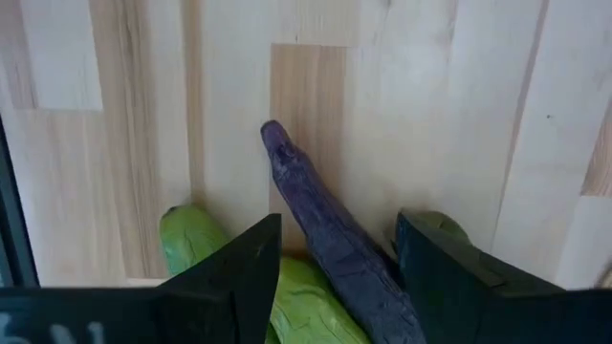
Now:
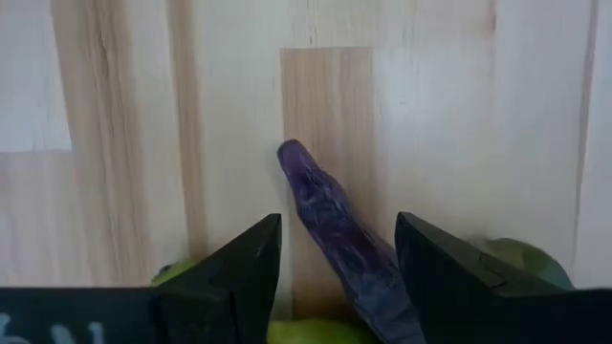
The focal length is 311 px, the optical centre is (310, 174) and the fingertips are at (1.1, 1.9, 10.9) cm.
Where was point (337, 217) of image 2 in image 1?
[303, 182]
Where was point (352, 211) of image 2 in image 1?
[316, 179]
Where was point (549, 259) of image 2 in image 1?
[458, 228]
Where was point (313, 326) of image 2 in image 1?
[284, 264]
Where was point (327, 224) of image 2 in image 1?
[294, 185]
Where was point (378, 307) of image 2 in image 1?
[326, 251]
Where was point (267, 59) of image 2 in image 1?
[260, 51]
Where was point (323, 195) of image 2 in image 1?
[293, 165]
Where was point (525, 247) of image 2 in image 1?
[445, 219]
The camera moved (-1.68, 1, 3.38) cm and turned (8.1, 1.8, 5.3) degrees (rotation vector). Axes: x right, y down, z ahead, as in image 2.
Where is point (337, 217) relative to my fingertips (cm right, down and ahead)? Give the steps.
Same point in image 1: (303, 182)
Lens distortion: small
Corrected for the turn = (303, 182) rotated by (-8.1, -1.8, -5.3) degrees = (296, 228)
Disparity in x = 296 - 337 = -41 px
Pixels from centre = 296 - 310 = -14 px
Depth = (focal length · move right - pixels from centre · move ahead) / disparity = (311 · (-1.68) - (-14) · 3.38) / (-41) = (-522.48 - (-47.32)) / (-41) = -475.16 / (-41) = 11.6 cm
Right of the camera = (x - centre x) · depth / focal length = (337 - 310) · 11.6 / 311 = 1.0 cm
Down from the camera = (y - centre y) · depth / focal length = (217 - 174) · 11.6 / 311 = 1.6 cm
From the fingertips = (right, down, depth) - fingertips = (1.0, 1.6, 11.6) - (1.1, 1.9, 10.9) = (-0.1, -0.3, 0.7) cm
Between the fingers? maybe
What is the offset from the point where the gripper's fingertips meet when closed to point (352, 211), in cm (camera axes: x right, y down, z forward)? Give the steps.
Same point in image 1: (316, 179)
Lens distortion: small
Corrected for the turn = (316, 179) rotated by (-8.1, -1.8, -5.3) degrees = (309, 223)
Disparity in x = 309 - 352 = -43 px
Pixels from centre = 309 - 310 = -1 px
Depth = (focal length · move right - pixels from centre · move ahead) / disparity = (311 · (-1.68) - (-1) · 3.38) / (-43) = (-522.48 - (-3.38)) / (-43) = -519.1 / (-43) = 12.1 cm
Right of the camera = (x - centre x) · depth / focal length = (352 - 310) · 12.1 / 311 = 1.6 cm
Down from the camera = (y - centre y) · depth / focal length = (211 - 174) · 12.1 / 311 = 1.4 cm
From the fingertips = (right, down, depth) - fingertips = (1.6, 1.4, 12.1) - (1.1, 1.9, 10.9) = (0.5, -0.5, 1.2) cm
Between the fingers? maybe
